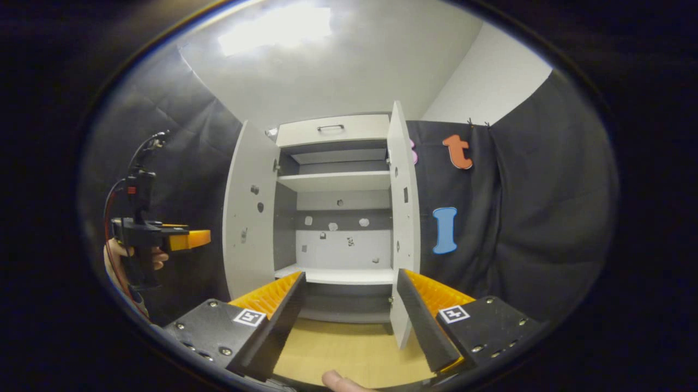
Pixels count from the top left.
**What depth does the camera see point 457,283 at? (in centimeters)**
Approximately 81.9 centimeters.

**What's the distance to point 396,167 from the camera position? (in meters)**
It's roughly 0.458 meters from the lens.

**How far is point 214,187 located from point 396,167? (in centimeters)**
I'd say 89.9 centimeters.

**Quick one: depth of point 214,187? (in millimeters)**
Point 214,187 sits about 730 millimeters away.

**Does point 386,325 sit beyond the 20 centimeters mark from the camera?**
yes

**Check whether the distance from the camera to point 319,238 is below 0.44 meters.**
no

